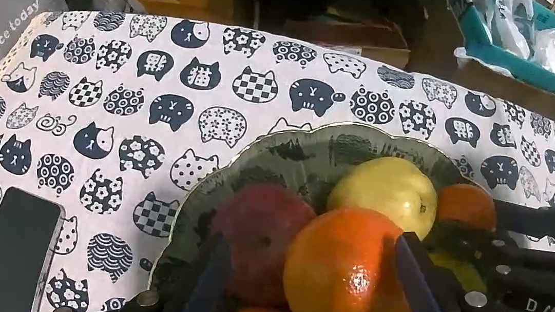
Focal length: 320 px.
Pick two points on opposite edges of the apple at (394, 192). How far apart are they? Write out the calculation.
Physical size ≈ 6.2 cm
Edge pixels: (343, 177), (437, 206)
Size in pixels = sqrt((437 - 343)^2 + (206 - 177)^2) = 98 px
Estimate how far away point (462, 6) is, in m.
0.485
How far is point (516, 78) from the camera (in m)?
0.462
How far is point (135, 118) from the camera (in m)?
0.244
